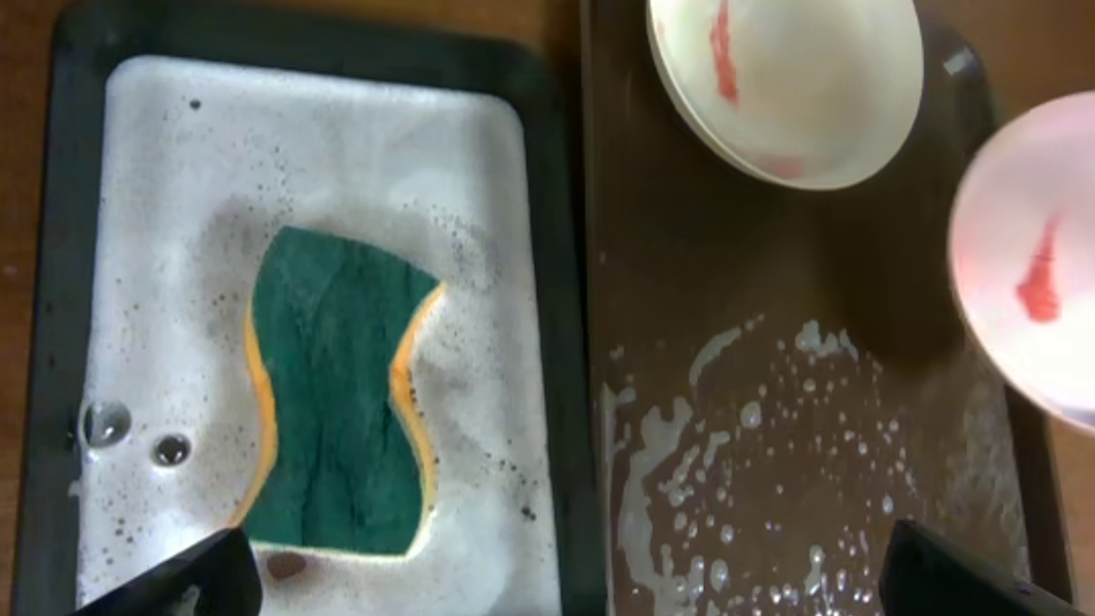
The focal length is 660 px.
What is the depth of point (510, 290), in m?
0.305
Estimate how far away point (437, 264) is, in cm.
29.5
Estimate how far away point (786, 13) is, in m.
0.399
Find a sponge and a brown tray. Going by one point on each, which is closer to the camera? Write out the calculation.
Sponge: pixel (337, 386), depth ≈ 24.2 cm
Brown tray: pixel (777, 386), depth ≈ 35.0 cm
Comparison: 24.2 < 35.0
Answer: sponge
